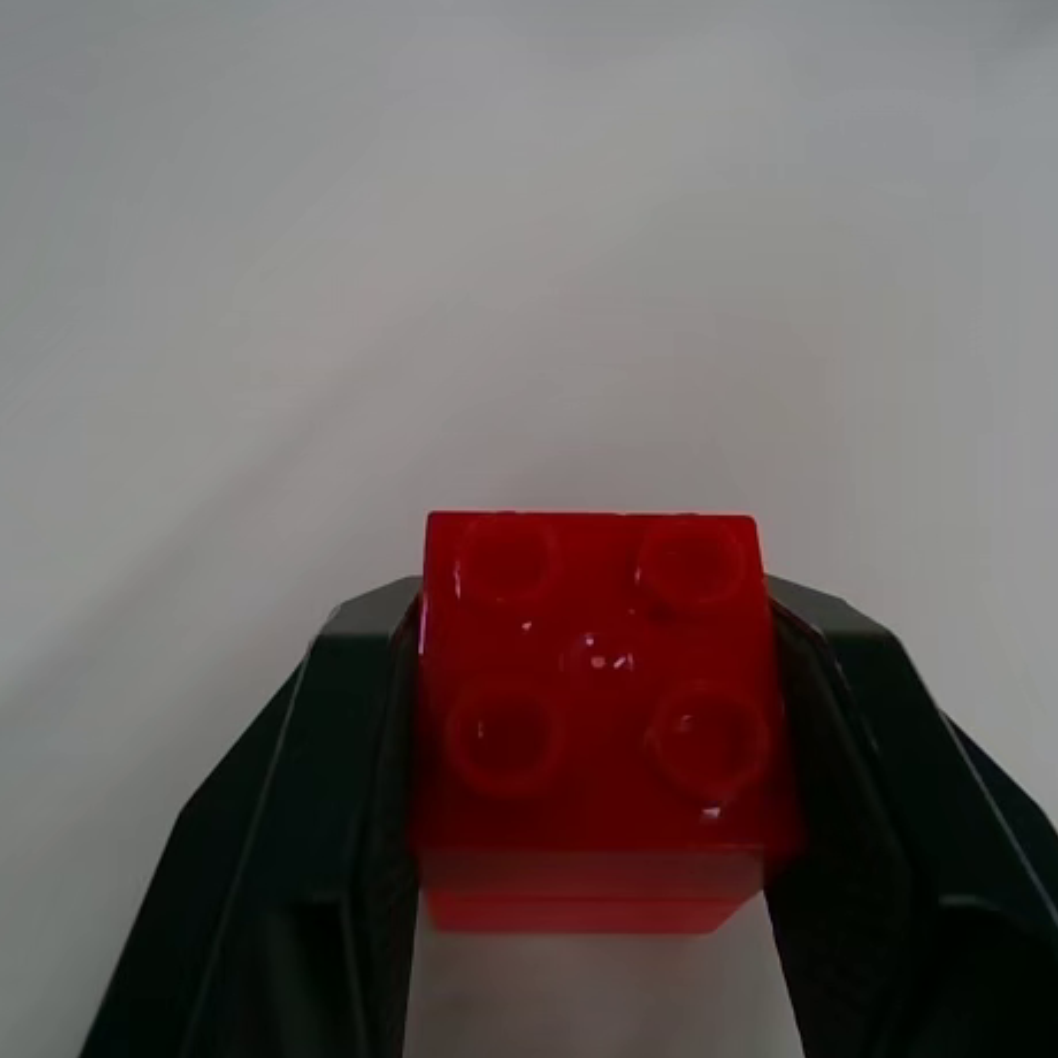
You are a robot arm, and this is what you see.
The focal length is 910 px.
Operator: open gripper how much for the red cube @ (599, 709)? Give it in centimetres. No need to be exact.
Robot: approximately 3cm
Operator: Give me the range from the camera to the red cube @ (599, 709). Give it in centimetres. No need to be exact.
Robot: approximately 7cm
